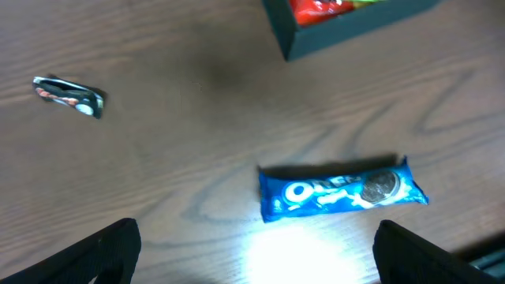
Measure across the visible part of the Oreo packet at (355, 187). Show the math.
Actual size ≈ 16.7 cm
Endpoints: (261, 197), (414, 181)
Apparent size = √((414 − 261)² + (197 − 181)²) = 154 px
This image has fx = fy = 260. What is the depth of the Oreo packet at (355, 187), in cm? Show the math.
Distance from the camera = focal length × actual size / apparent size = 260 × 16.7 / 154 = 28.2 cm
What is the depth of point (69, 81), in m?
0.326
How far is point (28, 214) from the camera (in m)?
0.316
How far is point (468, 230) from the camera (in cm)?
31.3
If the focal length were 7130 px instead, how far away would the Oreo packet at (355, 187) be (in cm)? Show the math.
Distance from the camera = focal length × actual size / apparent size = 7130 × 16.7 / 154 = 773.2 cm
